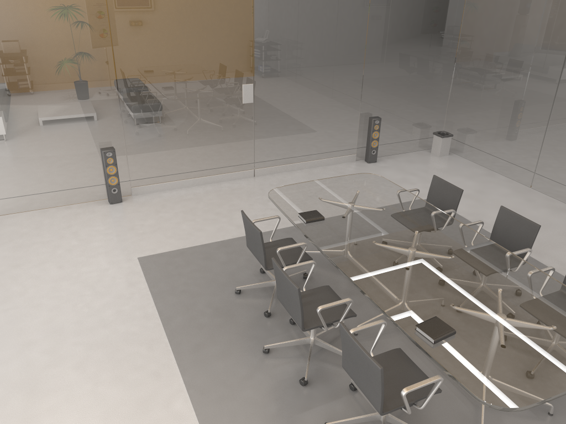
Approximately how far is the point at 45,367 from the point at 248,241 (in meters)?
1.85

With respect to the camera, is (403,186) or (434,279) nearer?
(434,279)

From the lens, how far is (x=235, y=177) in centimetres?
690

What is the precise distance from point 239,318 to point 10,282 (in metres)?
2.23

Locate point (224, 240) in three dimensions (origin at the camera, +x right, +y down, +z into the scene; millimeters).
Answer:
(-638, 317, 5359)

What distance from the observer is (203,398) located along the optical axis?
3404mm

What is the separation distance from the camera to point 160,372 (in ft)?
11.9

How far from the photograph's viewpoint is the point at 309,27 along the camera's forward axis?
21.1 feet

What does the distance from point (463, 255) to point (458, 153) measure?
4.65 m

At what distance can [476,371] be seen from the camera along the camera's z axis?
2.70 m

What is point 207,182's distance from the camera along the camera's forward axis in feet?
22.1

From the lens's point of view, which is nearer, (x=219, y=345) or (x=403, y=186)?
(x=219, y=345)

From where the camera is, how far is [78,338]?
3931mm

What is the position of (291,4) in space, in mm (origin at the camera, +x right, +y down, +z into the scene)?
(102, -2632, 6215)

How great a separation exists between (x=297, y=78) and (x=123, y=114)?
2.35 meters

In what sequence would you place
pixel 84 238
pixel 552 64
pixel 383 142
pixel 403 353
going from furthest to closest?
pixel 383 142 > pixel 552 64 > pixel 84 238 > pixel 403 353

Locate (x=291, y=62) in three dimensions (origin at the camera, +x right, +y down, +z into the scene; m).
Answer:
(0.11, -2.00, 6.54)

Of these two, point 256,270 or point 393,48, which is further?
point 393,48

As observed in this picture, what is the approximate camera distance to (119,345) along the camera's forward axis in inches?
152

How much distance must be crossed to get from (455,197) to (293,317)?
7.45ft

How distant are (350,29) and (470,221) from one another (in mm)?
3040

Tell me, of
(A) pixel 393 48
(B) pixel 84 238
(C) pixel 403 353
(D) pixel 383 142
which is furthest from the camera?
(D) pixel 383 142

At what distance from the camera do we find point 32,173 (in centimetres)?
575
